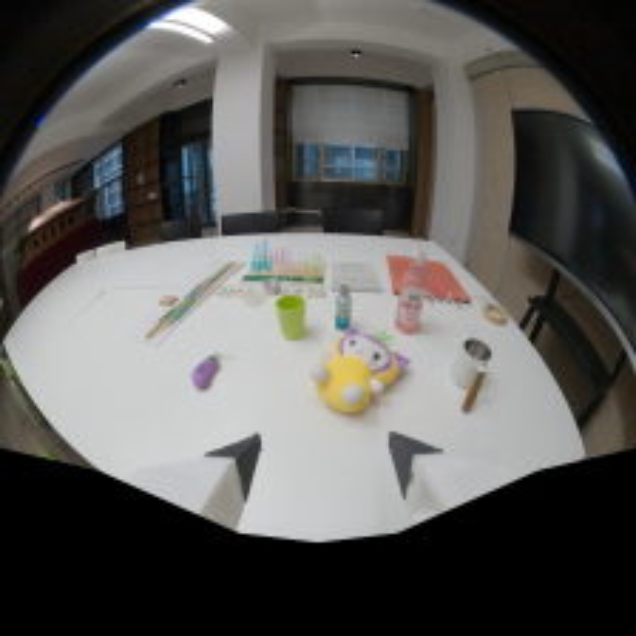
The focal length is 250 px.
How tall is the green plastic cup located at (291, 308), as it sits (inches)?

Approx. 3.5 inches.

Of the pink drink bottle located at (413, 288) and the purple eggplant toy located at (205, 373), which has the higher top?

The pink drink bottle.

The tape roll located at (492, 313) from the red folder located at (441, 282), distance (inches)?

Approx. 10.3 inches.

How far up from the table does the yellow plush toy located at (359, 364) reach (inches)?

Approx. 3.4 inches.

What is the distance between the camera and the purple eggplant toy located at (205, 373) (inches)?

Approx. 18.6 inches.

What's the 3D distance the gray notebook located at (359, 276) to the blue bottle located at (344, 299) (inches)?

Approx. 13.5 inches.

